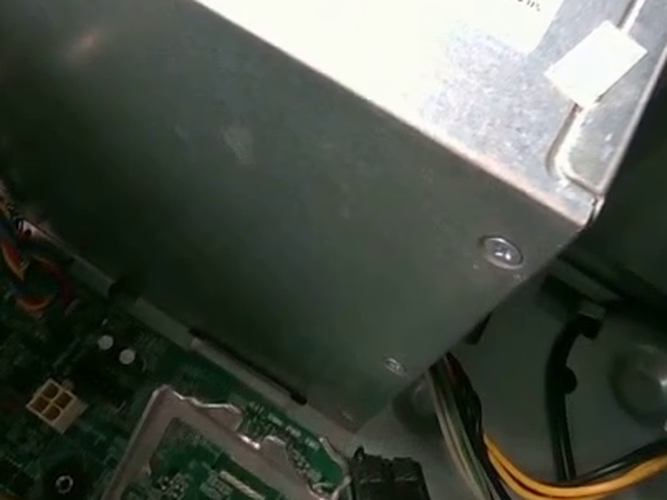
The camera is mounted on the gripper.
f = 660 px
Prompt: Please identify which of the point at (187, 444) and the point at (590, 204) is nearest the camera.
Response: the point at (590, 204)

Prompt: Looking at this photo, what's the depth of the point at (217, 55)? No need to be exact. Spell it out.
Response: nine centimetres

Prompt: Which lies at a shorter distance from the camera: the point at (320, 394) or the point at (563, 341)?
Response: the point at (320, 394)

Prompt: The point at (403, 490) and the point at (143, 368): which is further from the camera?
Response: the point at (143, 368)

